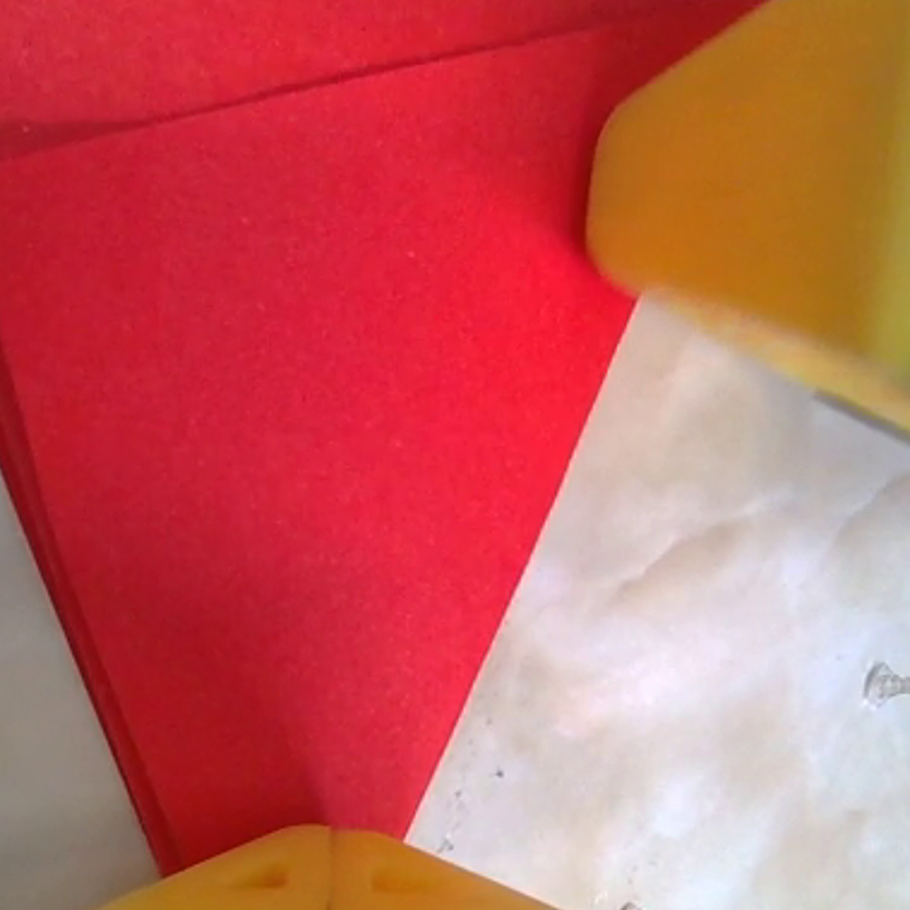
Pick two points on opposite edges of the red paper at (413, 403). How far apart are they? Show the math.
Actual span ~ 6.0 cm
Endpoints: (347, 83), (472, 683)
Span in the image = sqrt((472 - 347)**2 + (683 - 83)**2) = 613 px
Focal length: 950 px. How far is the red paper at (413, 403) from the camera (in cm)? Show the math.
Depth = focal length * actual span / span in the image = 950 * 6.0 / 613 = 9.3 cm
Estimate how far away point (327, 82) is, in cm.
8.3
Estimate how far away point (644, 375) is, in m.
0.11
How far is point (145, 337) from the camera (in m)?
0.08
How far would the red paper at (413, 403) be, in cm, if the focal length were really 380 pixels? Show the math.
Depth = focal length * actual span / span in the image = 380 * 6.0 / 613 = 3.7 cm
